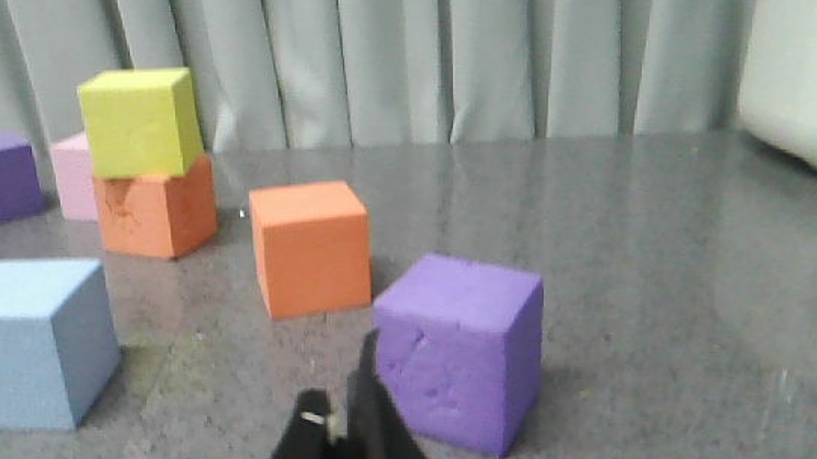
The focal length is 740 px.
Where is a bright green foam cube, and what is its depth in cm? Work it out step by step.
Pixel: (139, 110)
Endpoints: (86, 132), (195, 115)
Size in pixels = sqrt((195 - 86)^2 + (132 - 115)^2) = 110 px
True size ≈ 7.3 cm
Distance from the camera = focal length * true size / size in pixels = 740 * 7.3 / 110 = 49.1 cm
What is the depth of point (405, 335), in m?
0.31
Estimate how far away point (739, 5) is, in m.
0.72
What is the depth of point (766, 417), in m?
0.33
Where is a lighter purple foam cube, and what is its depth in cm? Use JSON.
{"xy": [458, 322], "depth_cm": 29.9}
